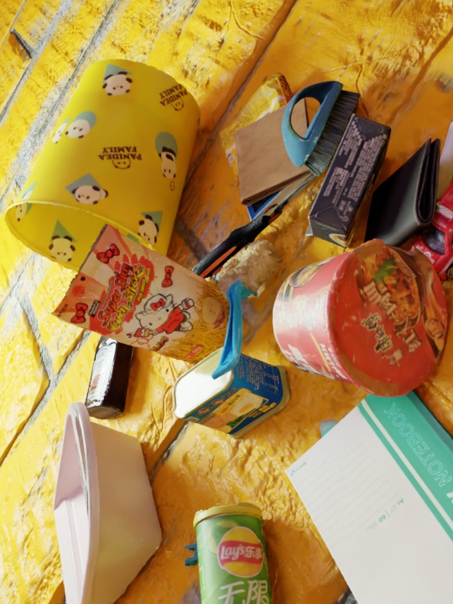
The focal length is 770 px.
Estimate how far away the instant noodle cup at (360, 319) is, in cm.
70.8
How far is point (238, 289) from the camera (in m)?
0.812
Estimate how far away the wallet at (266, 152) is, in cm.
93.3
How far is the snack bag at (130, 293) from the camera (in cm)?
90.3
